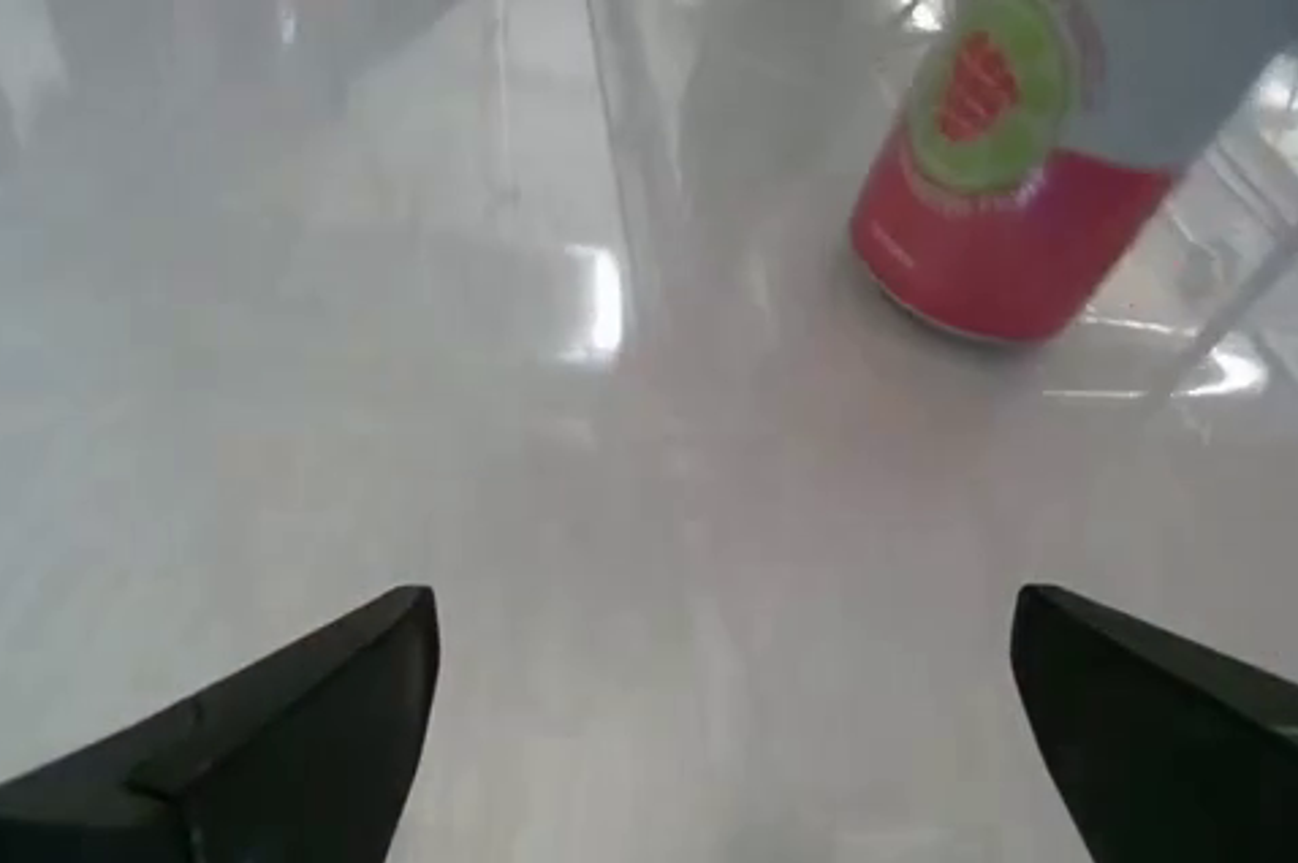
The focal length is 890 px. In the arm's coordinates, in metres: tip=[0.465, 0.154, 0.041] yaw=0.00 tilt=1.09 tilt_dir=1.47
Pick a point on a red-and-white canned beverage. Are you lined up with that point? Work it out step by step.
Red-and-white canned beverage: at (1076, 93)
Going straight down, the gripper lands at: (677, 775)
Gap right in the image ≈ 0.071 m
Gap up in the image ≈ 0.122 m
Image right, in the arm's axes = (cos(yaw), sin(yaw)) = (cos(0.00), sin(0.00)) = (1.000, 0.000)
Image up, in the arm's axes = (-sin(yaw), cos(yaw)) = (0.000, 1.000)
Move = gap right · image right + gap up · image up = 0.071 · (1.000, 0.000) + 0.122 · (0.000, 1.000) = (0.071, 0.122) m
Goal = tip + move = (0.465, 0.154) + (0.071, 0.122) = (0.536, 0.276) m
Length of the move = √(0.071² + 0.122²) = 0.141 m
Lined up (within 0.02 m)? 0.141 ≥ 0.02, so no
